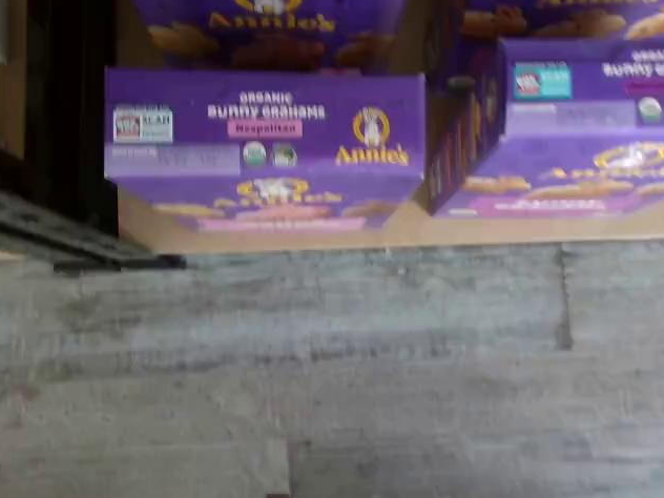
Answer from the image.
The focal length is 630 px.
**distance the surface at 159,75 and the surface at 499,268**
353 millimeters

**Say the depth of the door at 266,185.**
I can't spot any door.

